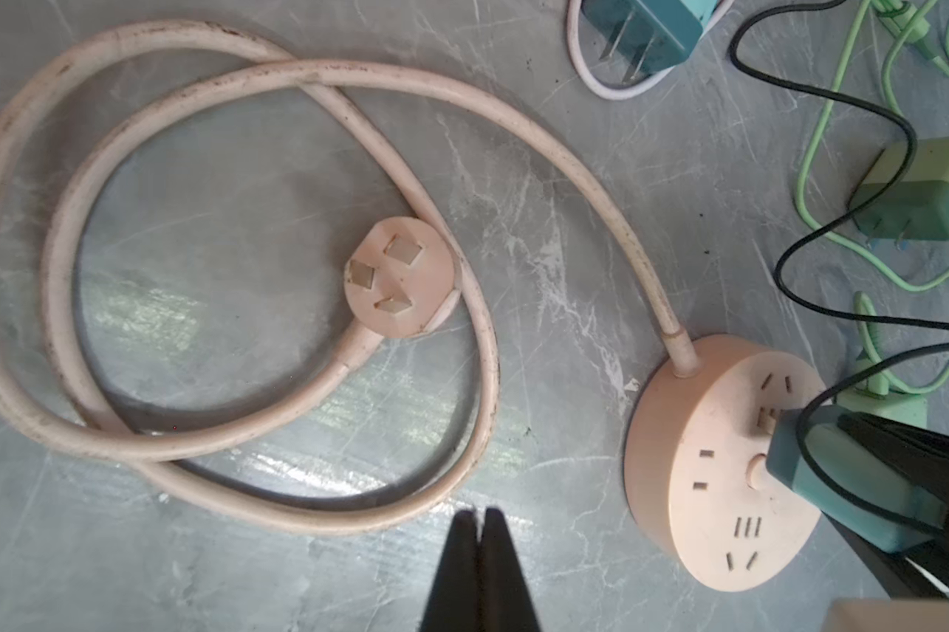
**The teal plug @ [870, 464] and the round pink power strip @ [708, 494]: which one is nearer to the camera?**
The teal plug

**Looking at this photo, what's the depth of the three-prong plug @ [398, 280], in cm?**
15.5 cm

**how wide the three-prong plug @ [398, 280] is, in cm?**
3.5 cm

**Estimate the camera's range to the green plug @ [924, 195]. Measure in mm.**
233 mm

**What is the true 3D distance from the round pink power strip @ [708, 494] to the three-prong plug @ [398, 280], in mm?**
155 mm

